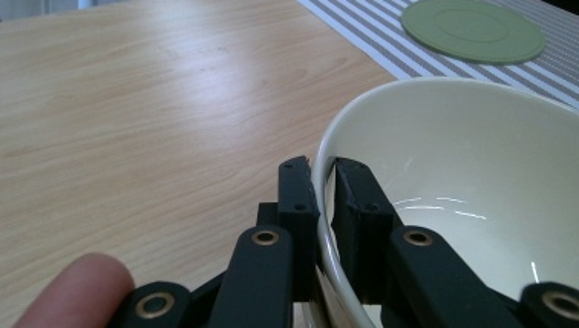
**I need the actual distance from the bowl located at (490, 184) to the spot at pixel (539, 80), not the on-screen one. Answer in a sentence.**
I'd say 10.1 inches.

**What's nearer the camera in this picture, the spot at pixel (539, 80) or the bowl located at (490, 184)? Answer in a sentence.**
The bowl located at (490, 184) is in front.

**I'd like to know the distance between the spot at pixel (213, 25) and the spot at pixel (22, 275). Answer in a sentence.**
I get 12.2 inches.

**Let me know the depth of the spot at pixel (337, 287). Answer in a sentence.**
I'd estimate 2.8 inches.

